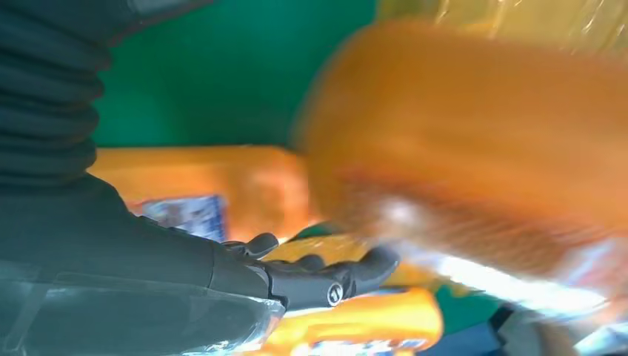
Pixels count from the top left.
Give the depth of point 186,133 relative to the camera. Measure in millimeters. 253mm.
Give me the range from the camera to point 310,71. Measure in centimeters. 24.2cm.
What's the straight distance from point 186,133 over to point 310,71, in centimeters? 10.9cm.
